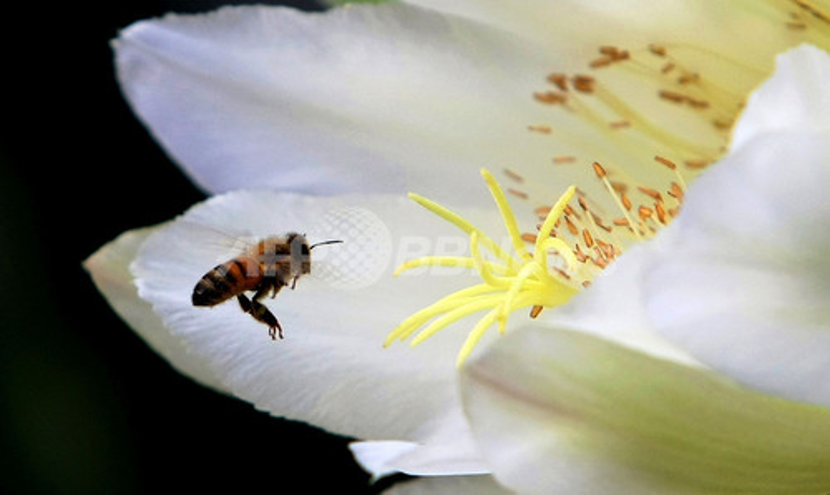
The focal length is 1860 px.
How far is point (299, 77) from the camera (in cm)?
20.5
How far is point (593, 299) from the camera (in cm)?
14.7
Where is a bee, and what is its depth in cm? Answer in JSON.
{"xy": [258, 276], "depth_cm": 17.9}
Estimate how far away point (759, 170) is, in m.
0.139
